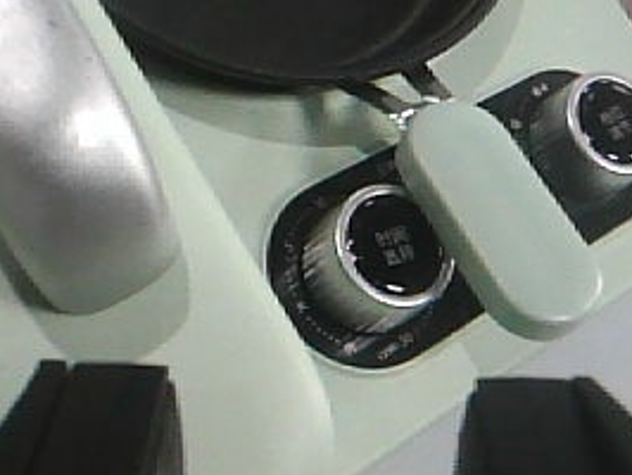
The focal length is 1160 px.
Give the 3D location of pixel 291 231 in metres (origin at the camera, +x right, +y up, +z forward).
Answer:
(-0.006, 0.002, 0.295)

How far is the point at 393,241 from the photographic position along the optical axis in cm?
28.4

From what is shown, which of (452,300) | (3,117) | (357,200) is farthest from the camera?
(452,300)

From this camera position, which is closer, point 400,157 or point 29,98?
point 29,98

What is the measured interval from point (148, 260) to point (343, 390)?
0.119 meters

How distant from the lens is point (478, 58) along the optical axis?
340 mm

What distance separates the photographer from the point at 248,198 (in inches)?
11.61

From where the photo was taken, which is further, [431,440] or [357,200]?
[431,440]

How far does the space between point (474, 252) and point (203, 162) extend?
2.86 inches

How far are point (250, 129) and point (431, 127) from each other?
0.160 feet

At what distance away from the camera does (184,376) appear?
0.191m

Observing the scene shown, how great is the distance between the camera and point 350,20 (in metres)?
0.324

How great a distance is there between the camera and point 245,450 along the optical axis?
0.191 meters

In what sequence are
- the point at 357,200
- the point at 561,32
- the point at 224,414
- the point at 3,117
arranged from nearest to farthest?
the point at 3,117
the point at 224,414
the point at 357,200
the point at 561,32

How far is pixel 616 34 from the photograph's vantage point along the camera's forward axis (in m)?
0.364

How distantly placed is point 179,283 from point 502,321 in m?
0.106

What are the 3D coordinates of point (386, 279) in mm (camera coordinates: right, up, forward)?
(17, -10, 280)

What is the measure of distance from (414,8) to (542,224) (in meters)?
0.088

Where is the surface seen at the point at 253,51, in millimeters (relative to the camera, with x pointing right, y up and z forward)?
(-17, 50, 307)

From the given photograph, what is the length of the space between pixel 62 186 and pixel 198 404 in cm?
4.7

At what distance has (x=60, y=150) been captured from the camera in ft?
0.525

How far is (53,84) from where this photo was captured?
16.0cm

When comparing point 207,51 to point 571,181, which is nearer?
point 207,51
